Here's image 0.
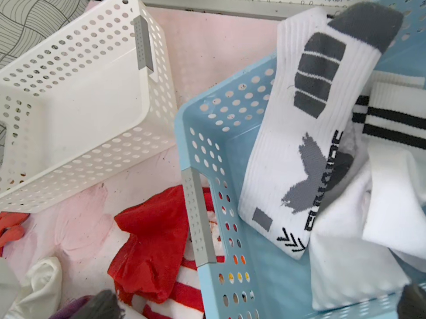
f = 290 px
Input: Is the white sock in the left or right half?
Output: Right.
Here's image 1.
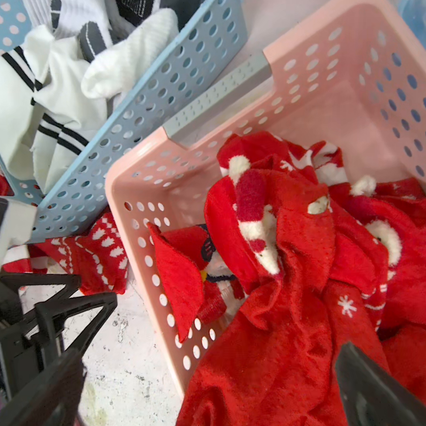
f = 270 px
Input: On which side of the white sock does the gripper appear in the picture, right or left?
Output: Right.
